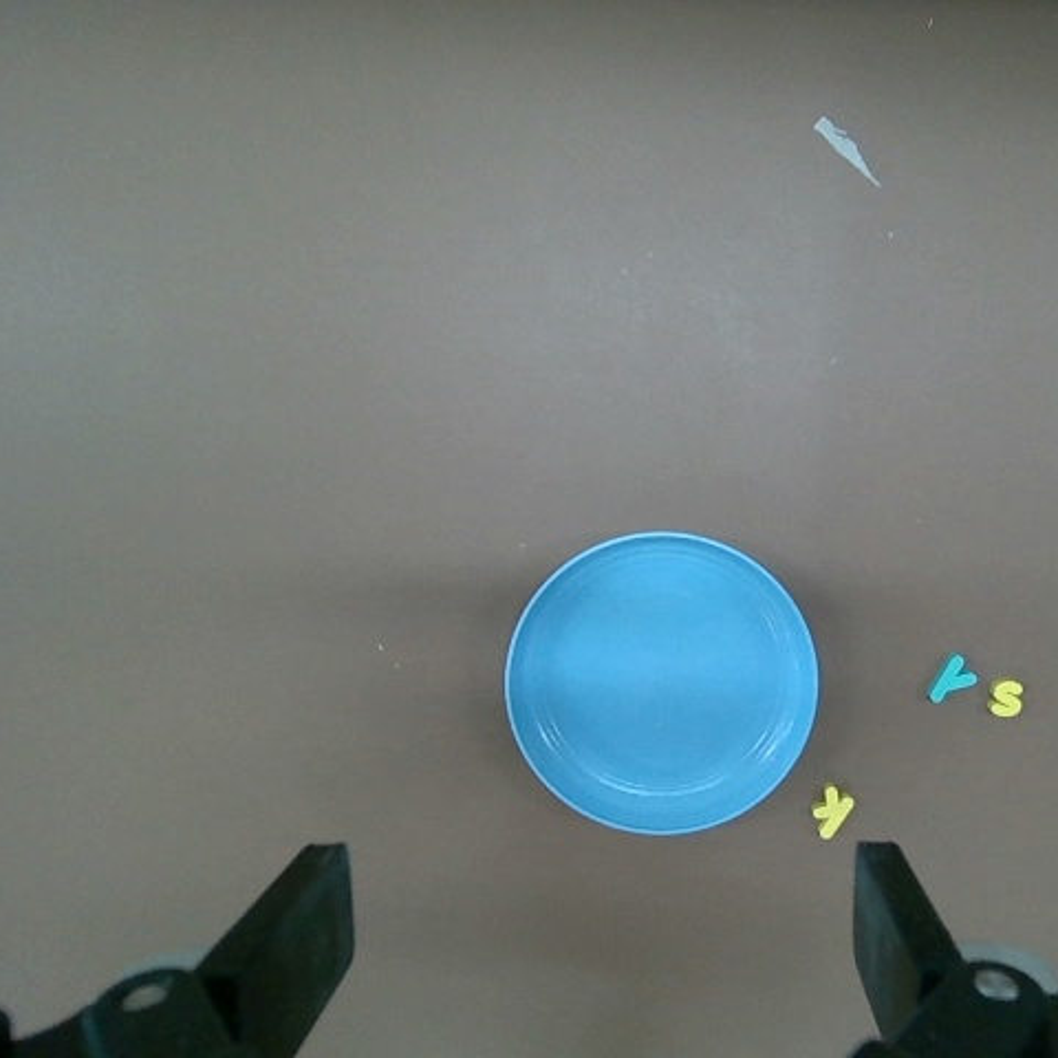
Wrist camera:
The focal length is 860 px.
* **the blue plate breadth (mm):** 196
* **the blue plate depth (from camera) (mm):** 557
